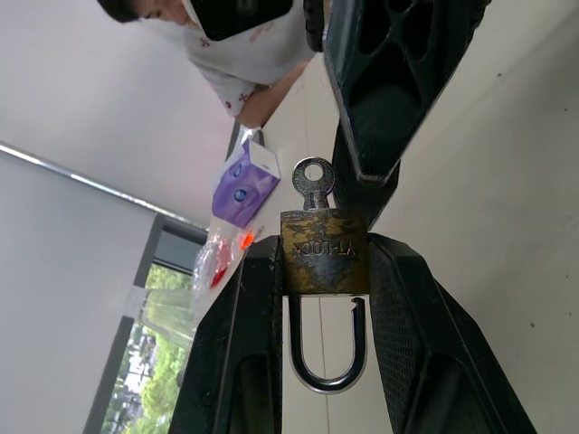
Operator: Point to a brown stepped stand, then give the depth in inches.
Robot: I can't find the brown stepped stand in this picture.
Operator: Which sits closer to the camera, the point at x=540, y=293 or the point at x=330, y=284, in this frame?
Robot: The point at x=330, y=284 sits closer.
Operator: Point to a padlock, then give the depth in inches.
Robot: x=325, y=253, 4 in
